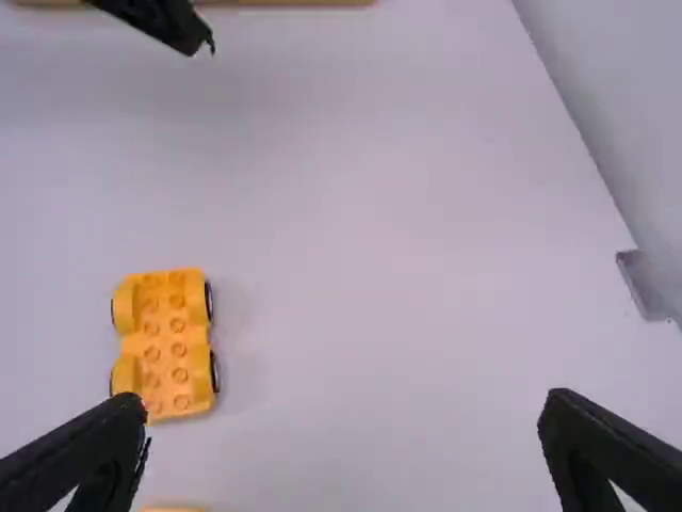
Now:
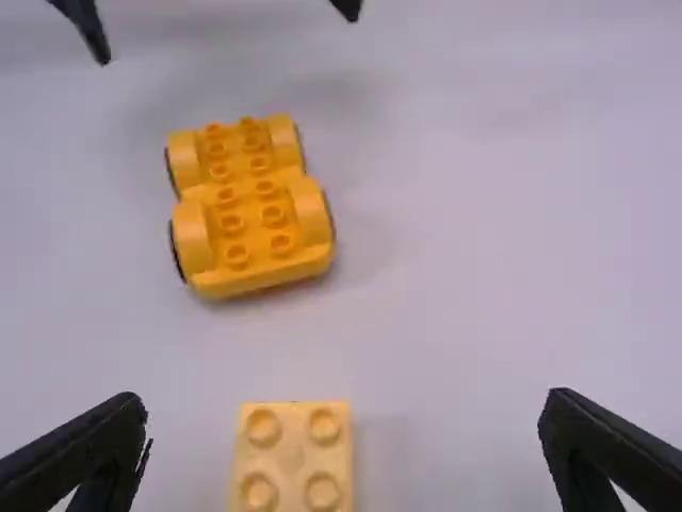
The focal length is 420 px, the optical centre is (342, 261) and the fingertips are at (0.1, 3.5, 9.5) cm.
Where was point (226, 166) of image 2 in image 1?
[153, 322]
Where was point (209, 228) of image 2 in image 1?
[135, 382]
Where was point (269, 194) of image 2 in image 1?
[179, 355]
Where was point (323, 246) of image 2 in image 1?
[205, 403]
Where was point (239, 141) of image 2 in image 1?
[165, 297]
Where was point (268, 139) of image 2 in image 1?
[185, 298]
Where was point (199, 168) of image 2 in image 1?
[134, 322]
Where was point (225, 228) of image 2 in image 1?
[147, 380]
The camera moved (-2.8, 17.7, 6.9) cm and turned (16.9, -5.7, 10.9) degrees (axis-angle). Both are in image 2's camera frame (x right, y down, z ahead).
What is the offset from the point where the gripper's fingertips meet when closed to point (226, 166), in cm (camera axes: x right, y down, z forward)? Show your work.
Match in image 1: (153, 322)
Lens distortion: small
Without the rotation = (153, 322) rotated by (-16.9, 5.7, -10.9) degrees = (213, 487)
Parallax in y = 487 − 166 = 321 px
Pixels from centre = 487 − 261 = 226 px
Depth = (focal length × move down − pixels from centre × move ahead) / parallax = (420 × 17.7 − 226 × 6.9) / 321 = (7434 − 1559.4) / 321 = 5874.6 / 321 = 18.3 cm
Right of the camera = (x − centre x) × depth / focal length = (226 − 342) × 18.3 / 420 = -5.1 cm
Down from the camera = (y − centre y) × depth / focal length = (166 − 261) × 18.3 / 420 = -4.1 cm
Offset = (right, down, depth) − fingertips = (-5.1, -4.1, 18.3) − (0.1, 3.5, 9.5) = (-5.2, -7.6, 8.8) cm
Would the fingertips close on that exact spot? no
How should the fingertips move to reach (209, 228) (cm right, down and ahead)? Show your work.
Match in image 1: (135, 382)
Lens distortion: small
Without the rotation = (135, 382) rotated by (-16.9, 5.7, -10.9) degrees = (199, 563)
Parallax in y = 563 − 228 = 335 px
Pixels from centre = 563 − 261 = 302 px
Depth = (focal length × move down − pixels from centre × move ahead) / parallax = (420 × 17.7 − 302 × 6.9) / 335 = (7434 − 2083.8) / 335 = 5350.2 / 335 = 16.0 cm
Right of the camera = (x − centre x) × depth / focal length = (209 − 342) × 16.0 / 420 = -5.1 cm
Down from the camera = (y − centre y) × depth / focal length = (228 − 261) × 16.0 / 420 = -1.3 cm
Offset = (right, down, depth) − fingertips = (-5.1, -1.3, 16.0) − (0.1, 3.5, 9.5) = (-5.2, -4.8, 6.5) cm
Would the fingertips close on that exact spot? no
